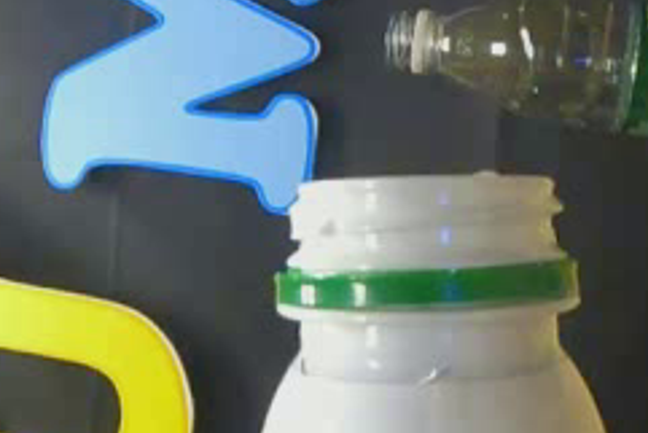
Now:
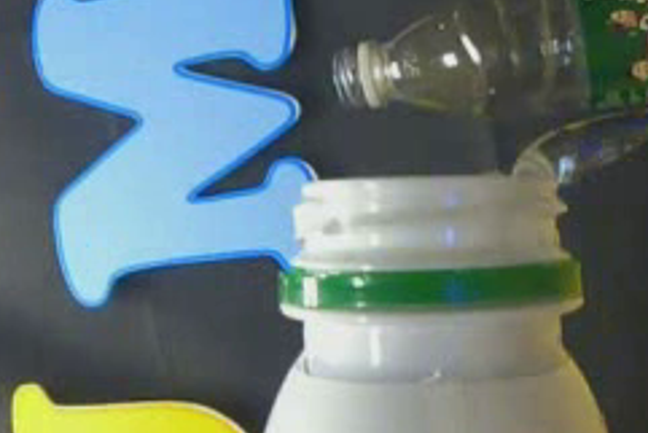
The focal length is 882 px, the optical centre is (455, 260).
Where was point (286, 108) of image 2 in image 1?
[305, 45]
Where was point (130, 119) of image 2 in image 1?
[151, 17]
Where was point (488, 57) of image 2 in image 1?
[539, 57]
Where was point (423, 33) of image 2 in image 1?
[482, 17]
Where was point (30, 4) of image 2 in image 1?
out of view
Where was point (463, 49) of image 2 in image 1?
[518, 43]
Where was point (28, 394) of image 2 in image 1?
out of view
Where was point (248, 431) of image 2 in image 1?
[183, 357]
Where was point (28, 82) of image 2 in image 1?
out of view
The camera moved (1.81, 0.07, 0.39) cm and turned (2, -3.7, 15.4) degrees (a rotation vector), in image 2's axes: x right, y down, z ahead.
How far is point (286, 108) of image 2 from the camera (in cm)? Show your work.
In image 1: (305, 45)
Lens distortion: too large to triangulate
Estimated depth ~ 78.2 cm
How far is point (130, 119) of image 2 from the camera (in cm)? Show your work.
In image 1: (151, 17)
Lens distortion: too large to triangulate
Estimated depth ~ 81.2 cm
